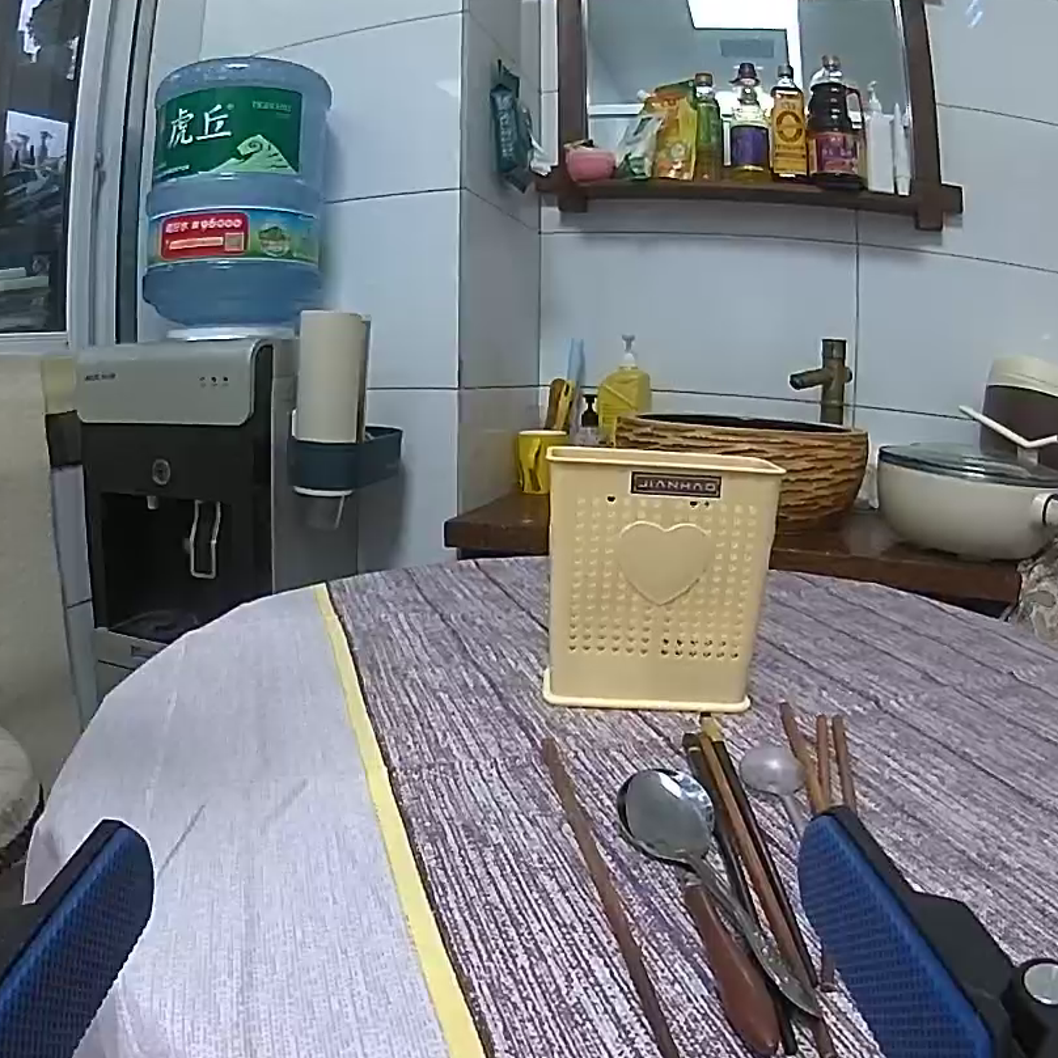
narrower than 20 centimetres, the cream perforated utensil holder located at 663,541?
Yes
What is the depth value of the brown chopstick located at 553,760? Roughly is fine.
42 centimetres
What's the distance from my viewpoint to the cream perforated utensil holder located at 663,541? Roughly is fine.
46 centimetres
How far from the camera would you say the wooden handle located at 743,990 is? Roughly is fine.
24 centimetres
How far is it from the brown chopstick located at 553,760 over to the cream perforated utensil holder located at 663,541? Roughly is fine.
14 centimetres
